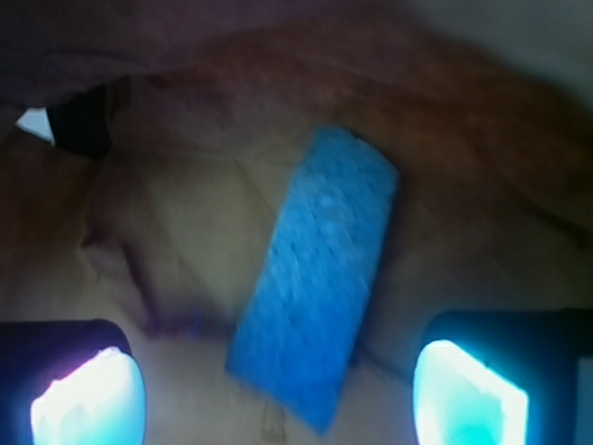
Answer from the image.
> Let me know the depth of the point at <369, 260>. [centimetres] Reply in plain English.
The distance from the camera to the point at <369, 260> is 9.1 centimetres.
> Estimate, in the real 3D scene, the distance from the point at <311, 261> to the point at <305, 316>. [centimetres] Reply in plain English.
The straight-line distance between the point at <311, 261> and the point at <305, 316> is 1.3 centimetres.
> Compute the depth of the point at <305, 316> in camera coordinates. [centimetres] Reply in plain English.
Along the camera's viewing axis, the point at <305, 316> is 8.8 centimetres out.
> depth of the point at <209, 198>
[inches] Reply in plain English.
From the lens, the point at <209, 198> is about 4.5 inches away.
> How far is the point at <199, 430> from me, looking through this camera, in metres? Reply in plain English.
In this image, the depth of the point at <199, 430> is roughly 0.108 metres.
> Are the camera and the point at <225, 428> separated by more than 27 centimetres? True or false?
False.
